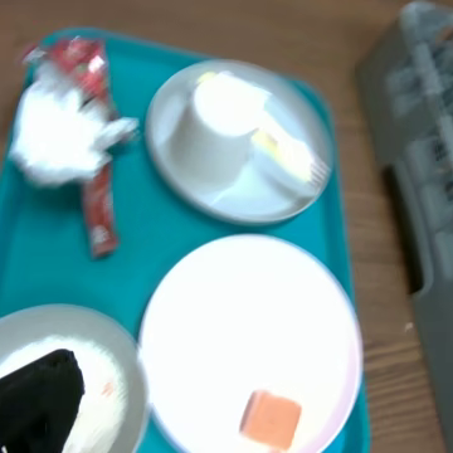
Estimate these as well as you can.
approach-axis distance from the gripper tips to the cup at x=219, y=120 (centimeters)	25
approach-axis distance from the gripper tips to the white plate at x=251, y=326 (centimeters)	21
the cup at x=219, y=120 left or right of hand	left
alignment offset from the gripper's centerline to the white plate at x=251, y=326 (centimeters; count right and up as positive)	(-2, -16)
